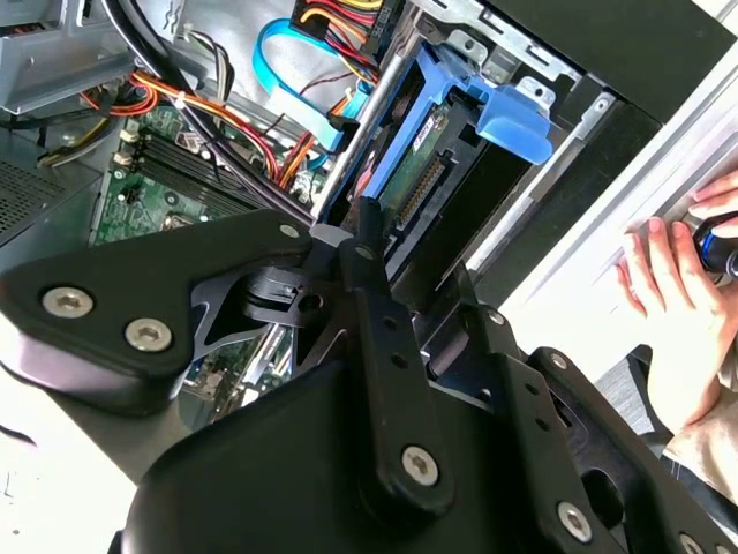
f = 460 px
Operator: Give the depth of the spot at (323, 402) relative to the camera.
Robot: 76 mm
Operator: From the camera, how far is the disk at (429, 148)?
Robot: 135 mm
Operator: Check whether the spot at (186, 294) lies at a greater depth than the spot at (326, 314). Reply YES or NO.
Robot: NO
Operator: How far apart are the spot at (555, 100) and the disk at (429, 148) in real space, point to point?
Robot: 86 mm
